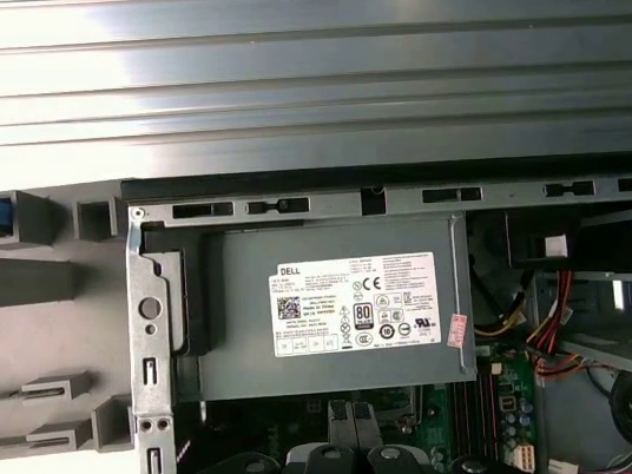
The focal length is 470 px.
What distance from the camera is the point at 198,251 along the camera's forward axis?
8.18 inches

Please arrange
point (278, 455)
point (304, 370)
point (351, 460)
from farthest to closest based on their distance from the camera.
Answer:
point (278, 455), point (304, 370), point (351, 460)

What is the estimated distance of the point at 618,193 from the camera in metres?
0.212

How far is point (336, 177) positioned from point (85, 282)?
0.253 meters

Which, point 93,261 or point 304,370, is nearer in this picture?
point 304,370

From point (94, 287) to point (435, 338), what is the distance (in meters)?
0.272

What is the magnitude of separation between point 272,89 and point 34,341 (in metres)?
0.274

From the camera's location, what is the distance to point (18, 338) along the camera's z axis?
1.178ft

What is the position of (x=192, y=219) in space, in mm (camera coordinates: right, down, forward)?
(-55, -8, 208)

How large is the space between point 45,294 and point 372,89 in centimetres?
29.1

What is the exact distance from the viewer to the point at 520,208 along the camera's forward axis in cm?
21.5

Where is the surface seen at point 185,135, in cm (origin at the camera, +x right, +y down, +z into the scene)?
(-10.5, -8.2, 37.9)

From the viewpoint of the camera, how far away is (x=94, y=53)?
38.2cm

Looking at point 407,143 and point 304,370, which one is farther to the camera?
point 407,143

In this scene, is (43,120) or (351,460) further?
(43,120)

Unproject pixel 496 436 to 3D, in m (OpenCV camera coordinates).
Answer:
(0.136, 0.150, 0.345)

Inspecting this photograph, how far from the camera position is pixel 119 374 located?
14.15 inches

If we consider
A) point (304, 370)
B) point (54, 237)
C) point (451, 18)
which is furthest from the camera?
point (451, 18)

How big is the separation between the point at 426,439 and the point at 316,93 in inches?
11.21

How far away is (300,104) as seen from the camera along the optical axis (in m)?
0.382

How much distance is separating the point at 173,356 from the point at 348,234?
0.311 feet

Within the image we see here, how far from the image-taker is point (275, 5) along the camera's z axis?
1.269ft

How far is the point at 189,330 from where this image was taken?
20.2cm
